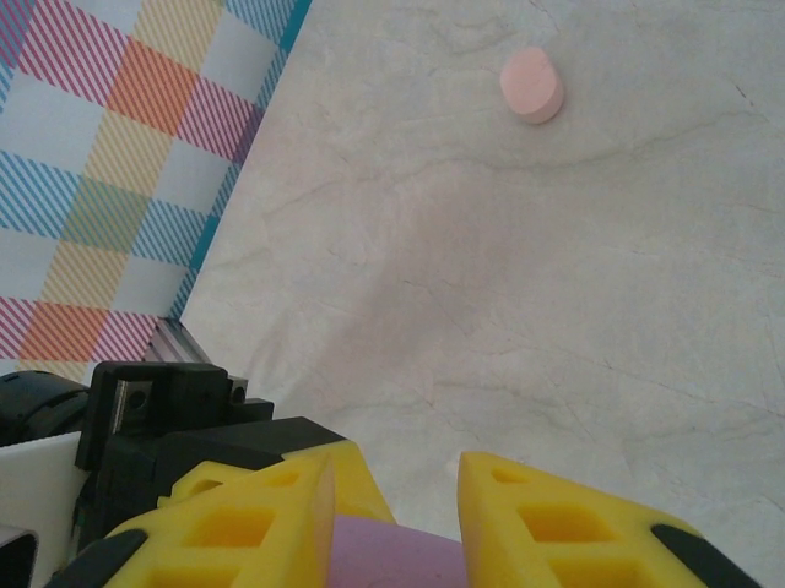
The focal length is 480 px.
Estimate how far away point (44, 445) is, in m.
0.145
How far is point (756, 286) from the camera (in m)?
0.282
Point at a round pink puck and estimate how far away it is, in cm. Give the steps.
Location: (532, 88)
Opposite edges: (513, 55), (549, 118)
Apparent size = √((549 - 513)² + (118 - 55)²) = 73 px
Real size ≈ 6.0 cm
Distance from the camera = focal length × real size / apparent size = 480 × 6.0 / 73 = 39.5 cm
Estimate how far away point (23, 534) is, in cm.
12.0
